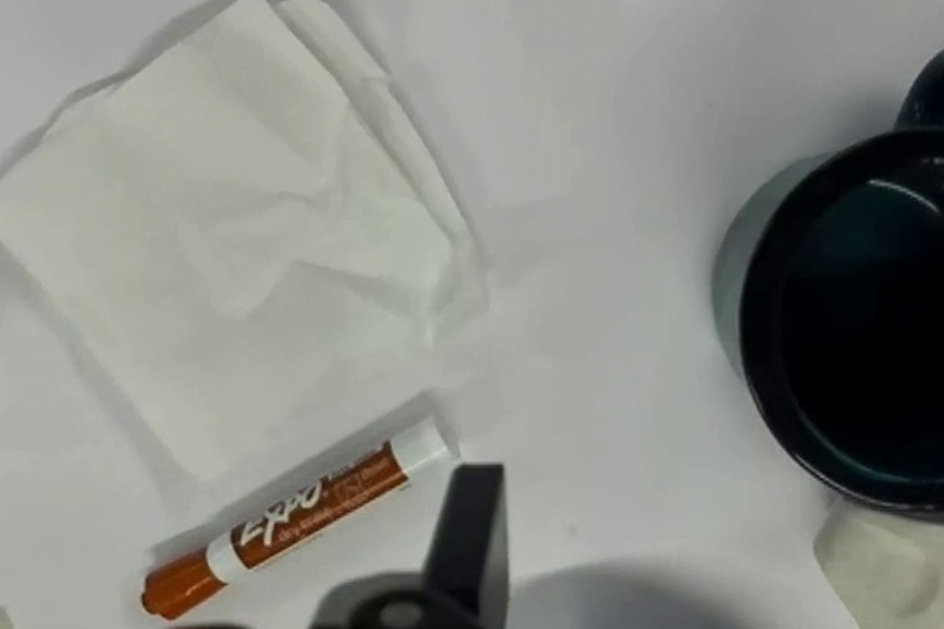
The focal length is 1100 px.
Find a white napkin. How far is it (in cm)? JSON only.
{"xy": [224, 216], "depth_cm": 36.7}
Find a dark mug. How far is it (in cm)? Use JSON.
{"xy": [917, 272], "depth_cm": 37.8}
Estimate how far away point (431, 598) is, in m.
0.12
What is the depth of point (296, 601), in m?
0.40
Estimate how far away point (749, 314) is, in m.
0.29
